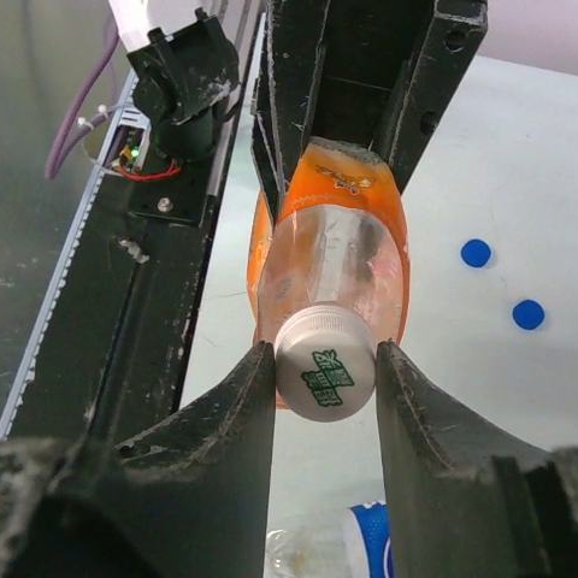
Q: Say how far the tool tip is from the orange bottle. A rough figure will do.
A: Approx. 3 centimeters
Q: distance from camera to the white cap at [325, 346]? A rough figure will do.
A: Approx. 14 centimeters
